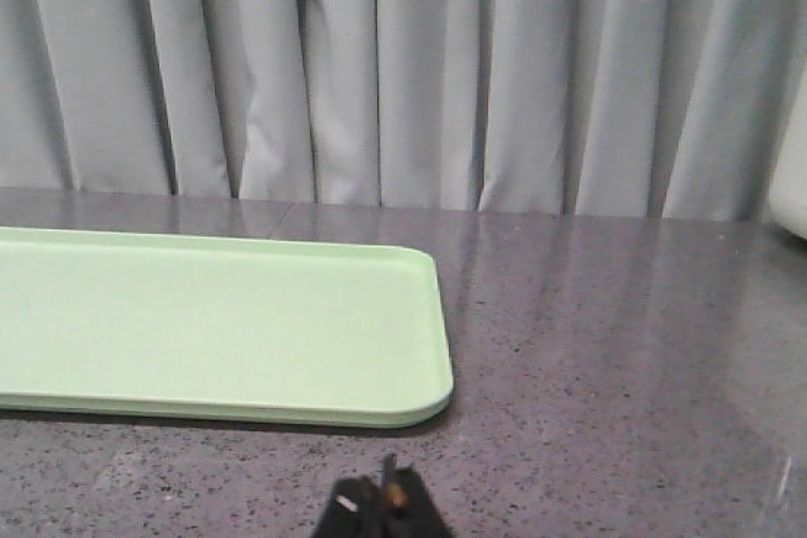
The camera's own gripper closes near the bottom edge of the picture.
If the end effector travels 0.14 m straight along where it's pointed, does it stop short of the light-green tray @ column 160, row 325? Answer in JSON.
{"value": true}
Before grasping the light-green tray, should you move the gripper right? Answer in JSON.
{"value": false}
